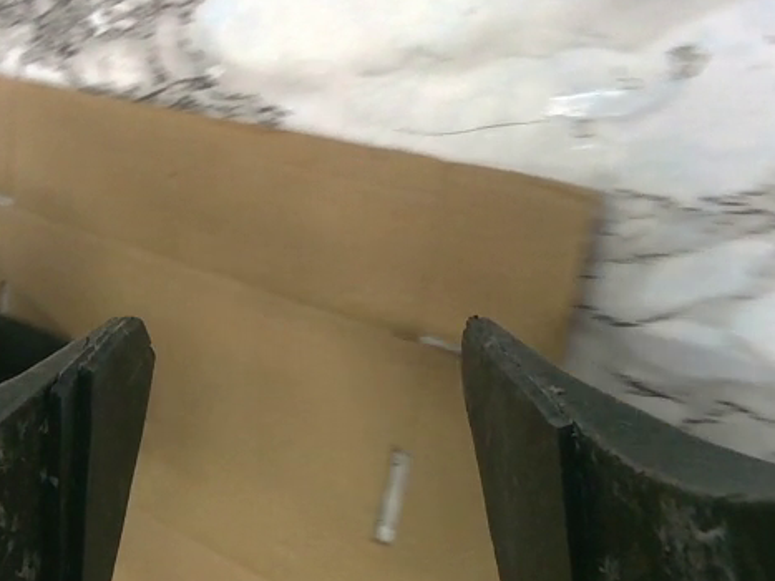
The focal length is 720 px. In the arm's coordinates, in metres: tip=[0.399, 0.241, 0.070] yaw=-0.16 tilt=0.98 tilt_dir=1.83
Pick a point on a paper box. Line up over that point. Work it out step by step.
Paper box: pixel (296, 249)
Spot straight below the gripper: (410, 309)
Gap right in the image ~ -0.035 m
Gap up in the image ~ 0.016 m
Image right, in the arm's axes = (cos(yaw), sin(yaw)) = (cos(-0.16), sin(-0.16)) = (0.987, -0.159)
Image up, in the arm's axes = (-sin(yaw), cos(yaw)) = (0.159, 0.987)
Move = gap right * image right + gap up * image up = -0.035 * (0.987, -0.159) + 0.016 * (0.159, 0.987) = (-0.032, 0.021) m
Goal = tip + move = (0.399, 0.241) + (-0.032, 0.021) = (0.367, 0.262) m
Distance to move = sqrt((-0.032)**2 + 0.021**2) = 0.038 m
Already lined up (within 0.02 m)? 0.038 >= 0.02, so no
